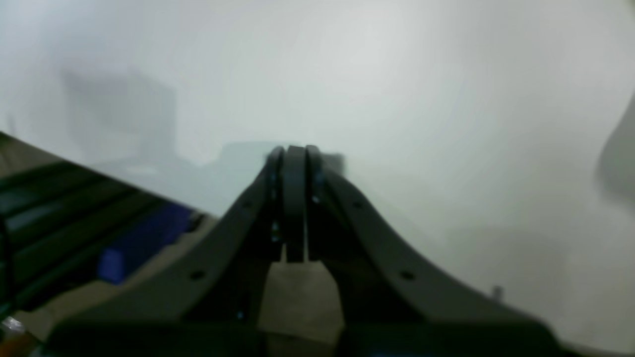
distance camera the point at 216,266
Seen from the camera, the point at 216,266 lies at a depth of 6.0 centimeters.
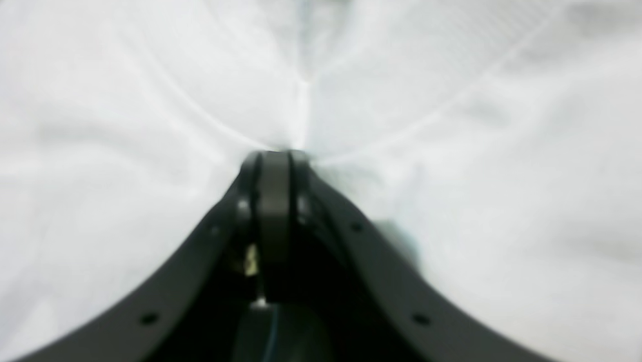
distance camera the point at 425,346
Seen from the camera, the point at 425,346 lies at a depth of 6.7 centimeters.
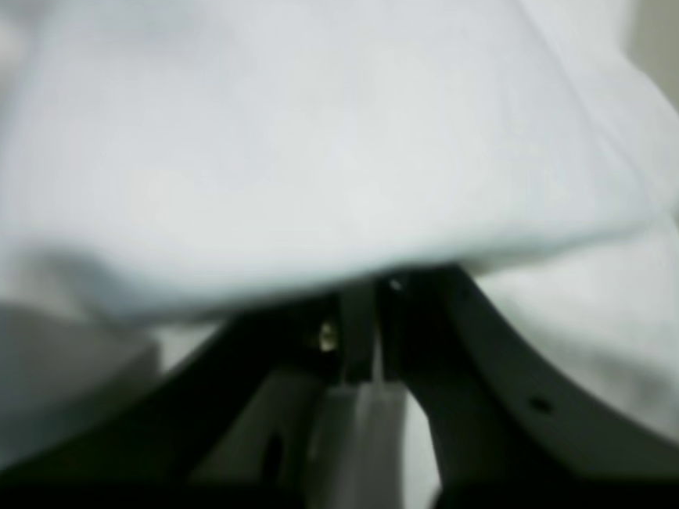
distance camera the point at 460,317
Seen from the camera, the point at 460,317 lies at a depth of 7.5 centimeters.
